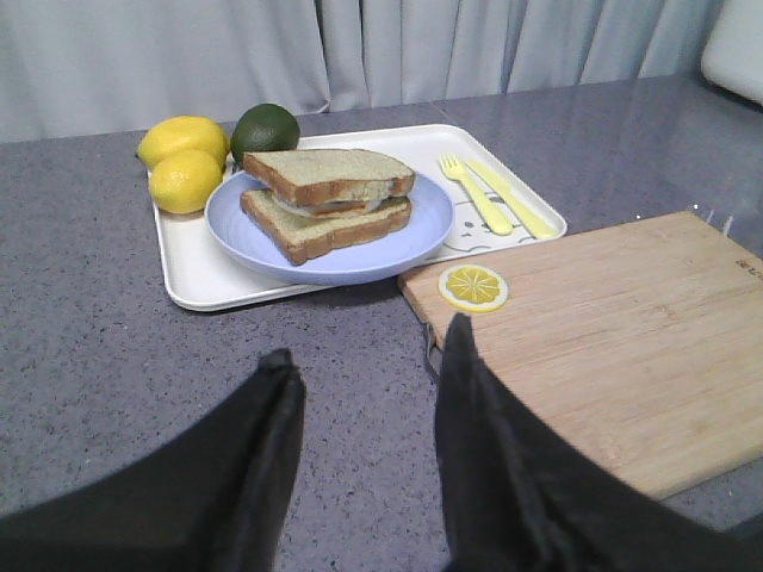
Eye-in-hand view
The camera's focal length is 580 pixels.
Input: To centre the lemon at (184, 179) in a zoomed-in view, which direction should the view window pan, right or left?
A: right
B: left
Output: B
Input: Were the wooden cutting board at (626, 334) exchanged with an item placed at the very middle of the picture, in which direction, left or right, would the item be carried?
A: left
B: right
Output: B
